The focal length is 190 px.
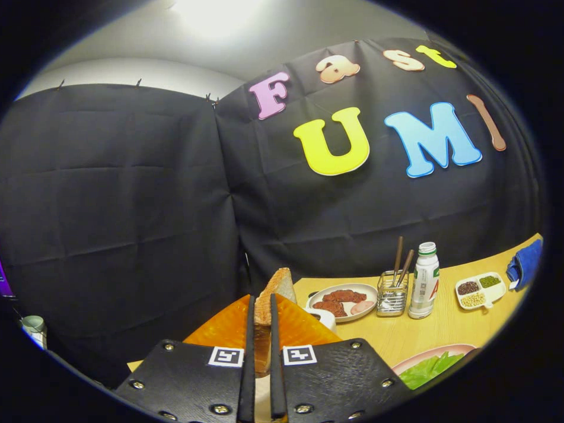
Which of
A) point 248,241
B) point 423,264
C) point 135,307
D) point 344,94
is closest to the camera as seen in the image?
point 423,264

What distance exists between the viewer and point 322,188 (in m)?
0.825

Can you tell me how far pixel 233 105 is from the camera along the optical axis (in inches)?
42.43

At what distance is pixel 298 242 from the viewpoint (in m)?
0.902

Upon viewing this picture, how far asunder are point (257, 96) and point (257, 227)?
36.09 inches

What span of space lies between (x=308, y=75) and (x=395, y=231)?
3.288 feet

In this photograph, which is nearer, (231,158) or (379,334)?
(379,334)

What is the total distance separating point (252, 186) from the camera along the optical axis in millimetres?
1026

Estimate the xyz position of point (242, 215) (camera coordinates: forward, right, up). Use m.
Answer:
(1.077, -0.223, -0.022)

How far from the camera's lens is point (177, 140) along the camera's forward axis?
0.849m

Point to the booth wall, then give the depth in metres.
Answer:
(128, 205), 0.592 metres

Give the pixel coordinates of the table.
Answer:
[448, 330]

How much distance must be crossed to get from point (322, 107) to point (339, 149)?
0.277 m

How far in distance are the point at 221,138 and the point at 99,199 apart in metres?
0.847

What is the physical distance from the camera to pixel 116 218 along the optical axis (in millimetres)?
539

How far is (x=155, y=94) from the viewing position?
74.4cm

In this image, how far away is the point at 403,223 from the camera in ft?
2.080

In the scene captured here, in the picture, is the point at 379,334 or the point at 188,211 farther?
the point at 188,211

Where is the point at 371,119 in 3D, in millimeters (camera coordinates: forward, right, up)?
(681, 392, 450)
